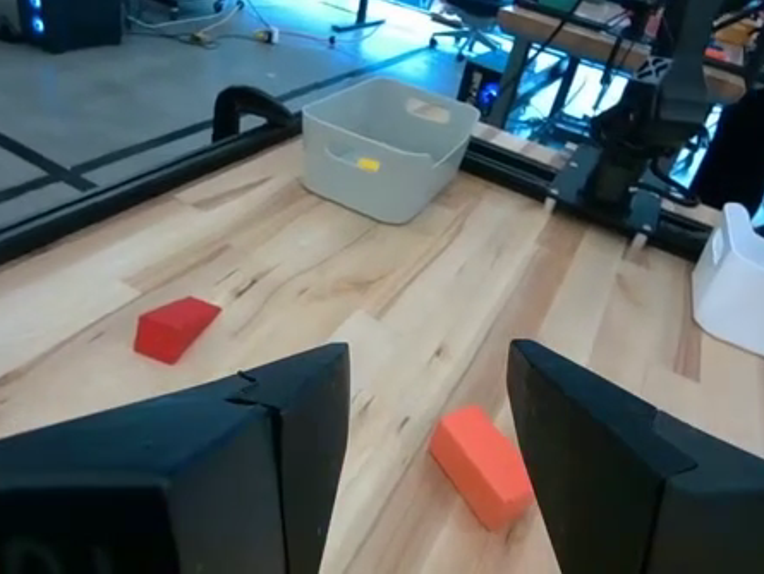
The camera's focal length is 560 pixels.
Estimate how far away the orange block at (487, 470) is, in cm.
29.8
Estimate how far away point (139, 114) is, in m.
2.620
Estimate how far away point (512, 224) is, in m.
0.606
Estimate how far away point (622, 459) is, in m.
0.066
